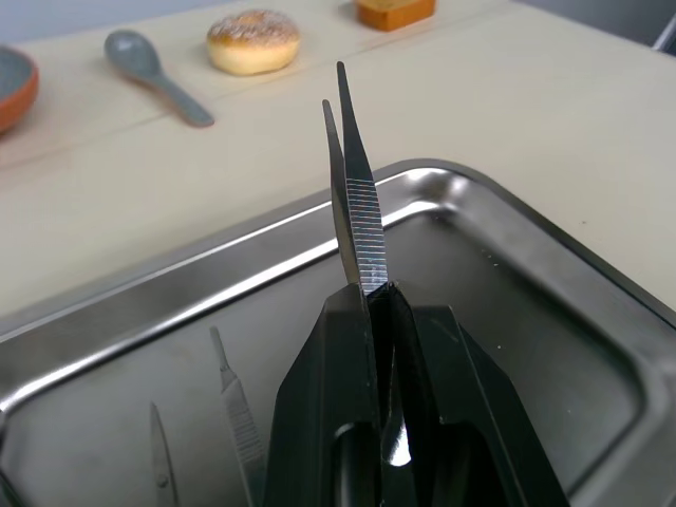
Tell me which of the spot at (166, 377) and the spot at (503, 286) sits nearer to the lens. The spot at (166, 377).
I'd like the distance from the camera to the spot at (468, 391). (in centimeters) Roughly 6.2 cm.
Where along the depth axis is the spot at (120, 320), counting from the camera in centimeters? Roughly 19.1 cm.
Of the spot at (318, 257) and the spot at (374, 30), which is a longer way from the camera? The spot at (374, 30).
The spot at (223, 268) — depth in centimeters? Roughly 21.3 cm.
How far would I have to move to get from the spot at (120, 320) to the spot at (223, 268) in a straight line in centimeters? Roughly 5.3 cm.
